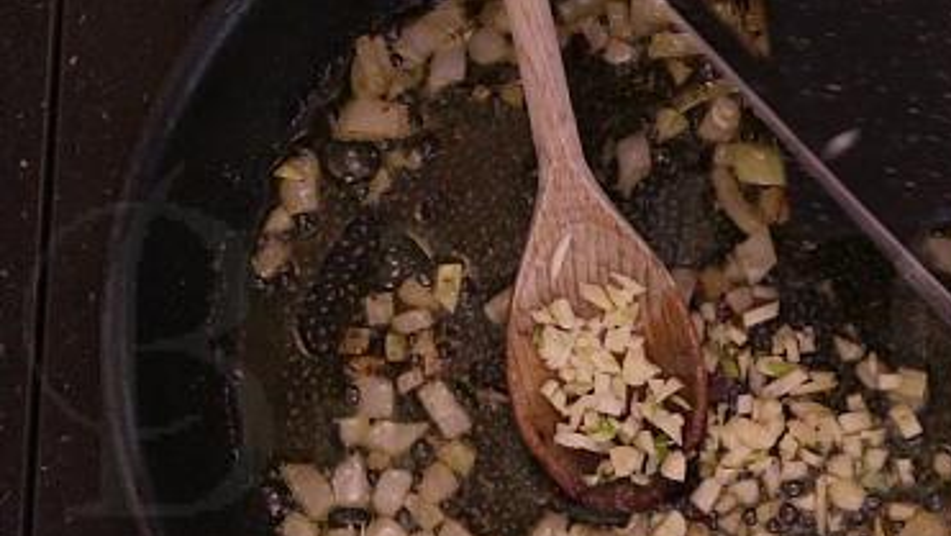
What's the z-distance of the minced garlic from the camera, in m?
About 0.809 metres.
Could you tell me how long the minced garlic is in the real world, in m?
About 0.050 metres.
